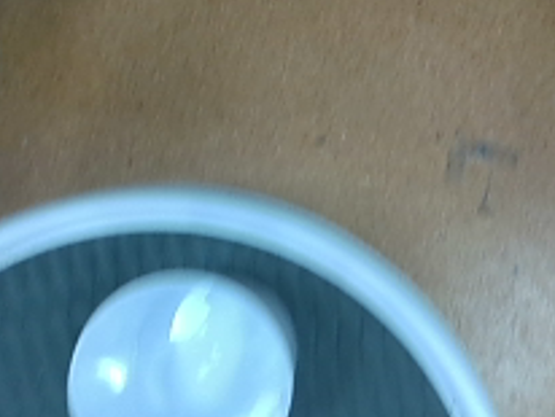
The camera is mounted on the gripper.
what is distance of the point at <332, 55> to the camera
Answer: 53.4 cm
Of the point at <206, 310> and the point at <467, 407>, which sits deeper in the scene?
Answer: the point at <467, 407>
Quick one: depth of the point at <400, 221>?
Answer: 52.3 cm
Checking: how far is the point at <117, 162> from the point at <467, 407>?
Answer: 29.4 cm
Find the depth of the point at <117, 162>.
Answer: 53.8 cm
